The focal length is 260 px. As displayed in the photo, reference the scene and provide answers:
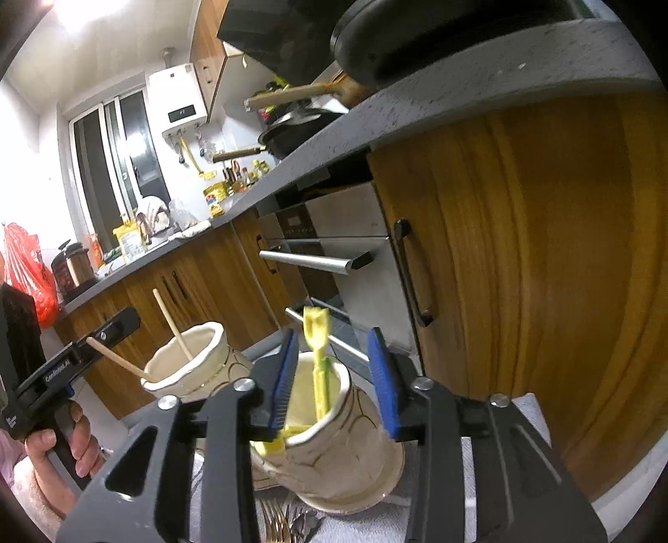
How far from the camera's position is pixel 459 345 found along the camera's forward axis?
12.02 inches

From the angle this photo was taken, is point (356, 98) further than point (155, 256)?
No

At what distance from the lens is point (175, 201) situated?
1.41 metres

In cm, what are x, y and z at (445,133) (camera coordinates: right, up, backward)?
(10.4, 12.8, -19.2)

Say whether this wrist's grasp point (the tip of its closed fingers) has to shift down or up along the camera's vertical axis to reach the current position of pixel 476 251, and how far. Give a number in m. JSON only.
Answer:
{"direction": "up", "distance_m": 0.060}

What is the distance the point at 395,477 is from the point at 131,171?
2.19m

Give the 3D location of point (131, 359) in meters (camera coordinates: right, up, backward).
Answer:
(-1.027, -0.434, -0.970)

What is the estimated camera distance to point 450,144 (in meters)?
0.19

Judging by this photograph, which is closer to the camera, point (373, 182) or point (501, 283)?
point (501, 283)

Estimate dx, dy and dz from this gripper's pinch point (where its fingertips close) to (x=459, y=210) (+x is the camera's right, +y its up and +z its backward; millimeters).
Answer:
(124, 99, -95)

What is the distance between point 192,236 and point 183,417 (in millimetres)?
1199

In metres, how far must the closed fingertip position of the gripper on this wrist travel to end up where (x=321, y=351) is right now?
0.04

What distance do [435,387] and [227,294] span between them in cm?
129.4

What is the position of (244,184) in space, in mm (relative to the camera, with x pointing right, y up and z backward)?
(-526, 543, -1431)

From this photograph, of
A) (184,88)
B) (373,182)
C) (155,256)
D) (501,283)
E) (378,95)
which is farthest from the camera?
(184,88)

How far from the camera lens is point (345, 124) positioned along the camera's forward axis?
252 mm

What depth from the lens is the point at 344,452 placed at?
4.63 inches

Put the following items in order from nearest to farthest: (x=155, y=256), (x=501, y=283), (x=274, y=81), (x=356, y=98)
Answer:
(x=501, y=283) < (x=356, y=98) < (x=155, y=256) < (x=274, y=81)

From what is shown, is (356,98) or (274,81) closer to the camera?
(356,98)

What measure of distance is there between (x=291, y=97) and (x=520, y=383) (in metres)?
0.64

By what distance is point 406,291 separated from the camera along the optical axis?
356 millimetres

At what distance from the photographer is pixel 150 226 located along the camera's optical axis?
1257 millimetres

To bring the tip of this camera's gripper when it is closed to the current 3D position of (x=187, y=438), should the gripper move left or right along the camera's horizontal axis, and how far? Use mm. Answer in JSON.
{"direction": "left", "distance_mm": 45}

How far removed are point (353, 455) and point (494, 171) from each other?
233 millimetres

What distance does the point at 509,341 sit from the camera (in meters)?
0.23

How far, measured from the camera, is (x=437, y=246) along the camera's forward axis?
27.0 centimetres

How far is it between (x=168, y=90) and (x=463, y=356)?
2082mm
